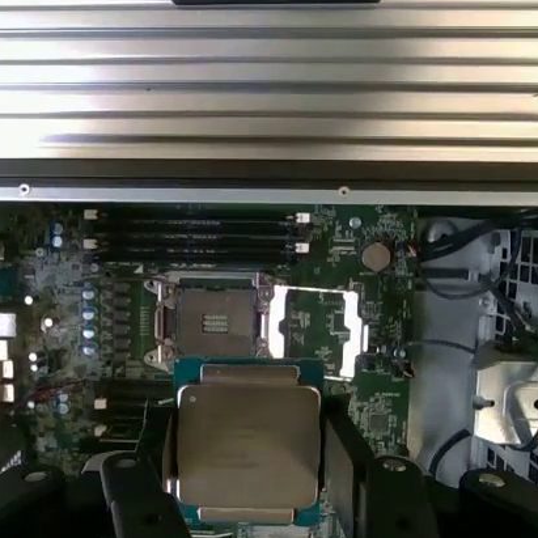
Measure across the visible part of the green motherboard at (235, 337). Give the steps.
True size ≈ 28.7 cm
Edge pixels: (17, 340), (409, 336)
Size in the image = √((409 - 17)² + (340 - 336)²) = 392 px
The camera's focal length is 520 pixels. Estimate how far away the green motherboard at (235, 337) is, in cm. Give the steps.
Depth = focal length · true size / size in the image = 520 · 28.7 / 392 = 38.1 cm
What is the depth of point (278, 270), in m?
0.372
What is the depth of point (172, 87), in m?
0.386
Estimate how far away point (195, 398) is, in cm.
15.6
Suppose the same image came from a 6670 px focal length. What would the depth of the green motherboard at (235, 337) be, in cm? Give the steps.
Depth = focal length · true size / size in the image = 6670 · 28.7 / 392 = 488.3 cm
